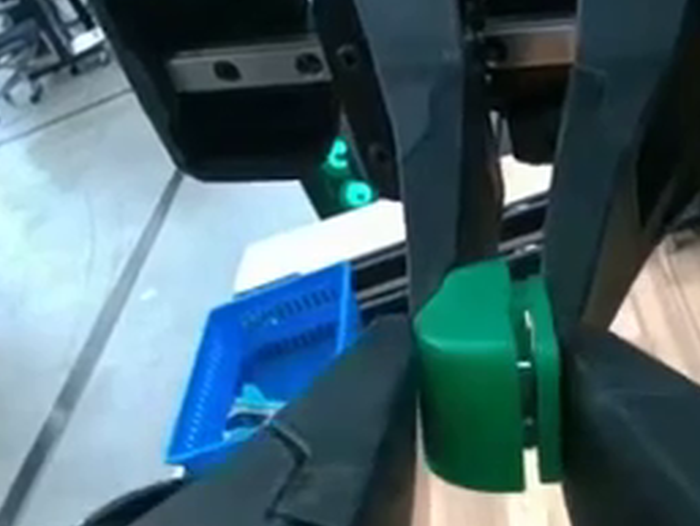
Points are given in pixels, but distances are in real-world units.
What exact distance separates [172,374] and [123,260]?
92.0 centimetres

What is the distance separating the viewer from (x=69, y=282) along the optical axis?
332.7 centimetres

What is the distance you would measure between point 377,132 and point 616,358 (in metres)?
0.100

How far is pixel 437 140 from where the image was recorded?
0.469 ft

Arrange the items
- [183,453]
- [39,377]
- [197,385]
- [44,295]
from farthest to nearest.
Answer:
[44,295] > [39,377] > [197,385] > [183,453]

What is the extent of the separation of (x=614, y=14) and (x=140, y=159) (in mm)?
4126

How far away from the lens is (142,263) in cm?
318.0

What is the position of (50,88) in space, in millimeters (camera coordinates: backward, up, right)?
(-5633, 1103, -1878)

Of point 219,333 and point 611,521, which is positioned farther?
point 219,333

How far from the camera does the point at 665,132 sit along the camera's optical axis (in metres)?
0.152

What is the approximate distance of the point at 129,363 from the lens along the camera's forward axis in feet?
8.632

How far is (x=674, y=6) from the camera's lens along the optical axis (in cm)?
13.8

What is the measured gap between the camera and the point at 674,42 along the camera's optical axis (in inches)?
5.43

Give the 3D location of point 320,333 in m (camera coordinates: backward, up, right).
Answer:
(-0.645, -0.050, -0.021)

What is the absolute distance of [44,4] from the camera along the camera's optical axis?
5.453m

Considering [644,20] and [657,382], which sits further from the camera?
[644,20]

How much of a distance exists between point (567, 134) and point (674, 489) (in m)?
0.079

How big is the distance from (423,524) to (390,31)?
372 mm

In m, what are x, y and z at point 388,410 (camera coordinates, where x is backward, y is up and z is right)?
(-0.081, -0.013, 0.004)

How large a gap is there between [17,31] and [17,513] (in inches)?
165.60

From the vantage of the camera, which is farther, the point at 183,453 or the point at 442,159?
the point at 183,453

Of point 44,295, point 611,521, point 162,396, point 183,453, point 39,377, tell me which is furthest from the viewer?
point 44,295

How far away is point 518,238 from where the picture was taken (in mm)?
643
